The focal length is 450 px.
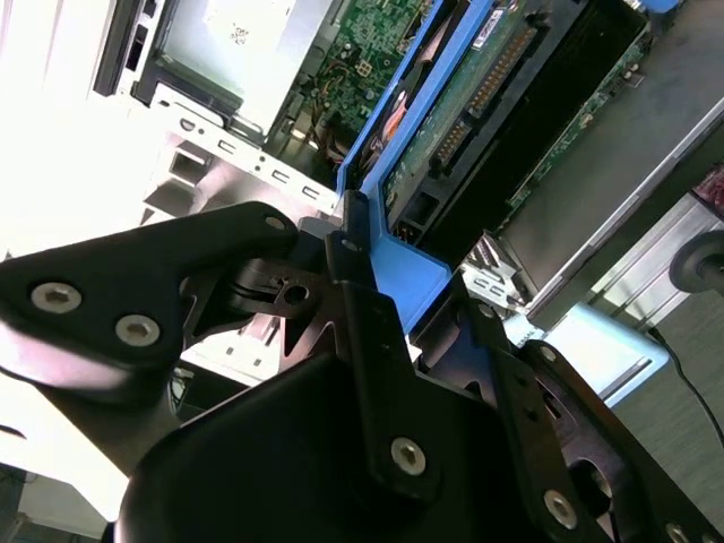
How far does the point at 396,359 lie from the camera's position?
0.08 metres

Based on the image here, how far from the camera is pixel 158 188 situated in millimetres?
464

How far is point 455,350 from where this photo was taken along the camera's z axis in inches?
4.78

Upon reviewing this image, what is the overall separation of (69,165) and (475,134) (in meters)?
0.48

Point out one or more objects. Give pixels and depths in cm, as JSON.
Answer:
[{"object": "slatted table", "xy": [45, 126], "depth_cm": 44.4}]

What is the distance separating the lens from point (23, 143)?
453 millimetres

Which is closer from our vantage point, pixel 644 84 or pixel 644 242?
pixel 644 84

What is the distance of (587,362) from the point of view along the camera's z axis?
558mm

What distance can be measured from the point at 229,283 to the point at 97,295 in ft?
0.11

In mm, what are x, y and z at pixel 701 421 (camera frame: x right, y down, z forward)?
(1433, 643, 1862)

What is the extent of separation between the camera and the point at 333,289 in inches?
3.93

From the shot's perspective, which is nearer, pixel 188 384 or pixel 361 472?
pixel 361 472

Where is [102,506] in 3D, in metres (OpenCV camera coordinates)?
(-0.040, 0.037, 0.068)

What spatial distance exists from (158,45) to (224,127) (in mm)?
58

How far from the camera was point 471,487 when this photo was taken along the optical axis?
7.2 cm

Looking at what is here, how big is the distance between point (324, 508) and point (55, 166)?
1.748 ft

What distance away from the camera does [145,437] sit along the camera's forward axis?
0.07m

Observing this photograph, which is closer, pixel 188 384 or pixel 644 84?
pixel 644 84
